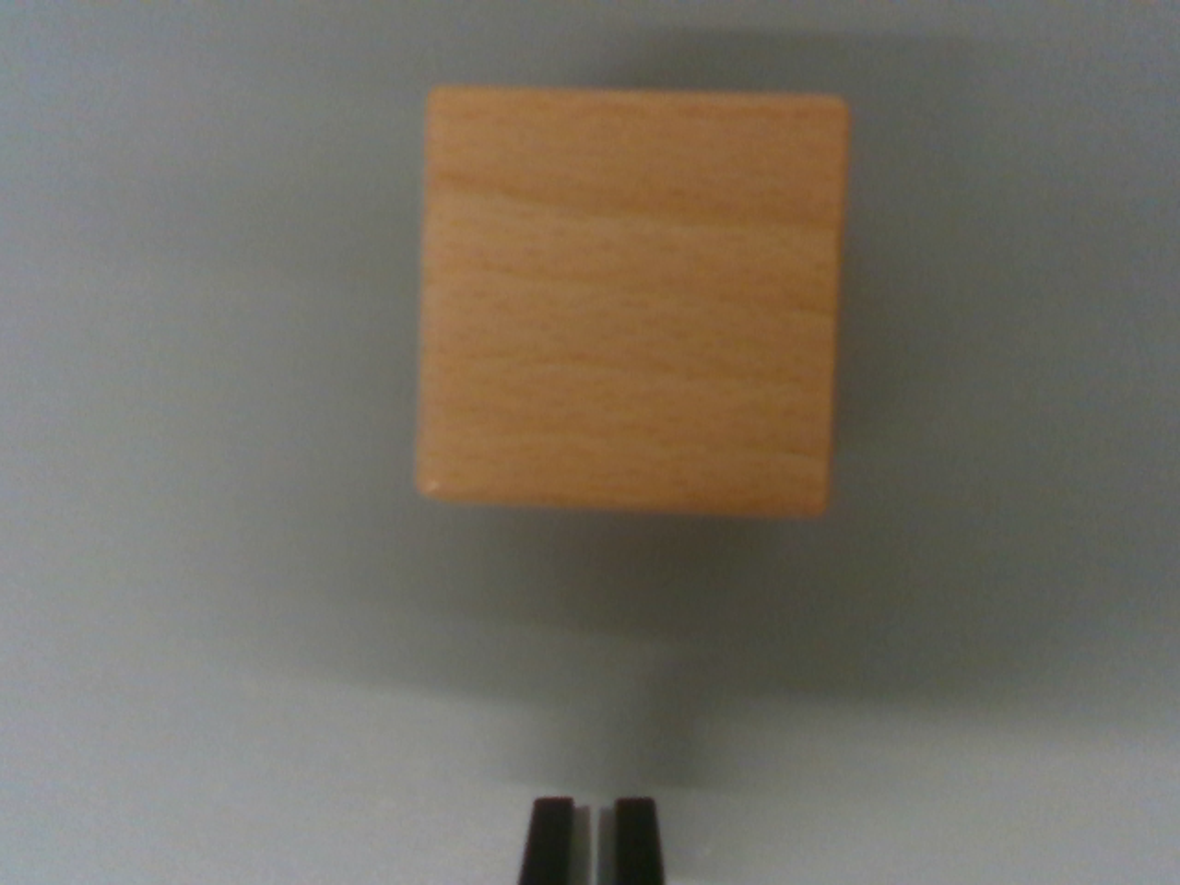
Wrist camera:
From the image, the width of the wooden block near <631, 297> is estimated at 0.044 m.
